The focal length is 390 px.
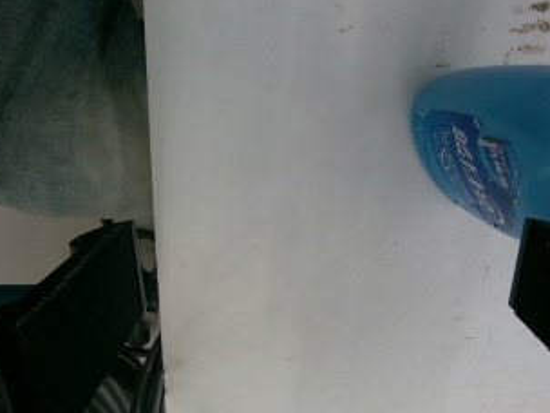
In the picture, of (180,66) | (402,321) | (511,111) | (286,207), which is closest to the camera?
(511,111)

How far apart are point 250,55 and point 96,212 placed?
24.7 cm

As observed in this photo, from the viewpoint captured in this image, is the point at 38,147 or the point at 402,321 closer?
the point at 402,321

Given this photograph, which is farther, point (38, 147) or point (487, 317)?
point (38, 147)

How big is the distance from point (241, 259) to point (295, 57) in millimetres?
140

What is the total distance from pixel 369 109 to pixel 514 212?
0.12 metres

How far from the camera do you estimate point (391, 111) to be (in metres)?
0.25

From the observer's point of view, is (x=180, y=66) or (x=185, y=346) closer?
(x=180, y=66)

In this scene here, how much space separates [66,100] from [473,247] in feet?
1.13

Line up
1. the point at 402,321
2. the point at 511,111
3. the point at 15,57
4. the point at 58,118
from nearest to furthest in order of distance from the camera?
1. the point at 511,111
2. the point at 402,321
3. the point at 15,57
4. the point at 58,118

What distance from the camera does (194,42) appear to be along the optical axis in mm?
243

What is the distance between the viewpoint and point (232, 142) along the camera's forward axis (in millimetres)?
258

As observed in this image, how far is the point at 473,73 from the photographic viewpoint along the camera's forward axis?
0.20 meters

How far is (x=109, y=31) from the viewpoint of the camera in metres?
0.32

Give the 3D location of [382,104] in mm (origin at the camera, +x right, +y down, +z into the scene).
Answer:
(69, -65, 249)

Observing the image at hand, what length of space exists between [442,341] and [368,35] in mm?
225

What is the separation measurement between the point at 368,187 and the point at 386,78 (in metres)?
0.07

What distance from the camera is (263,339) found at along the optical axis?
29.6 centimetres

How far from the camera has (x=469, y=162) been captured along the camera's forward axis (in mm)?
177

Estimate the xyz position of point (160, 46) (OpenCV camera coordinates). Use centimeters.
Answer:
(-7.1, -9.9, 24.4)

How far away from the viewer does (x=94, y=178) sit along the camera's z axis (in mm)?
375

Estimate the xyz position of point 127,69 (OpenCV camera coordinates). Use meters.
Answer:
(-0.122, -0.113, 0.329)

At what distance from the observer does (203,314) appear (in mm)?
292
